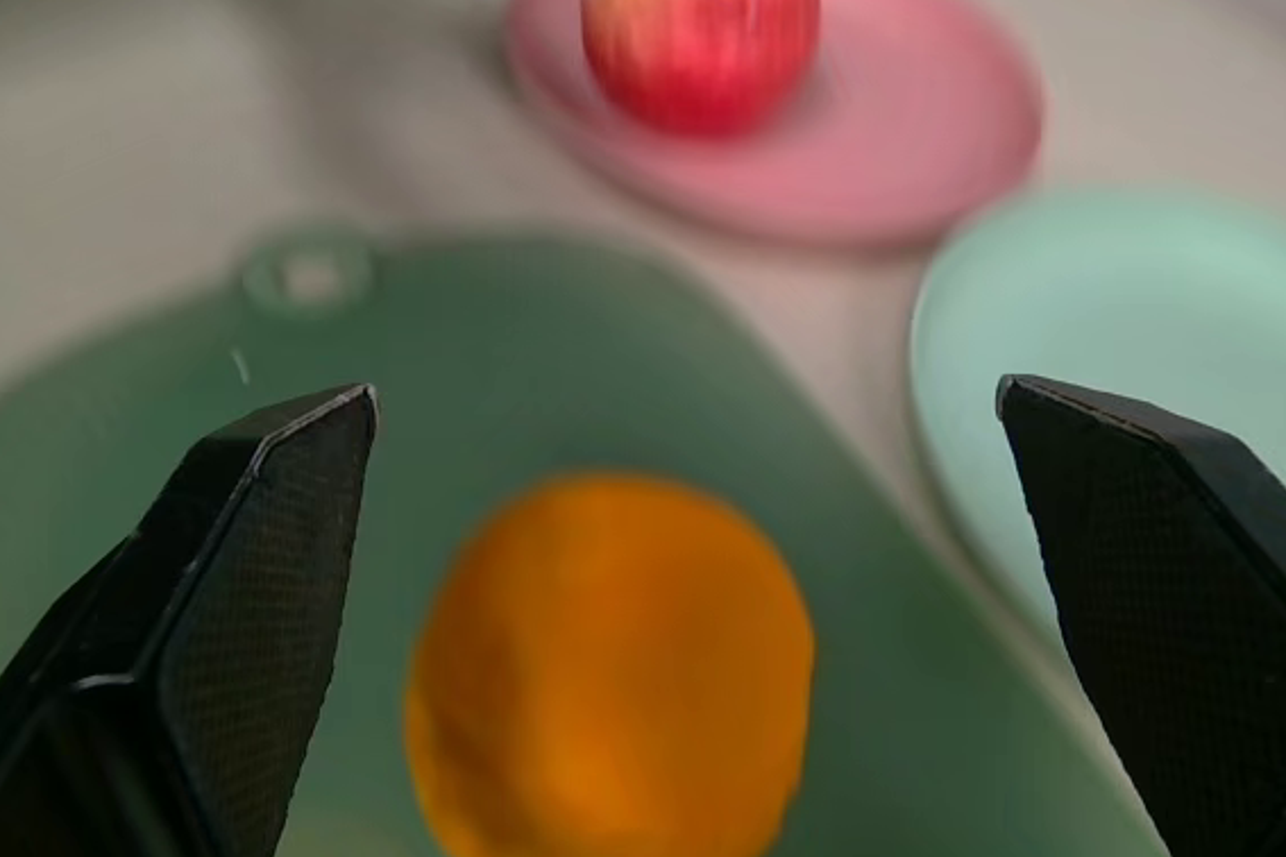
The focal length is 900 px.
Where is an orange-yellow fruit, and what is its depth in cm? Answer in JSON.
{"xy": [608, 694], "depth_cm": 14.0}
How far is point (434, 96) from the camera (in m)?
0.316
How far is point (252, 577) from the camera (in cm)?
7.0
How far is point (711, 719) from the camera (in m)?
0.144
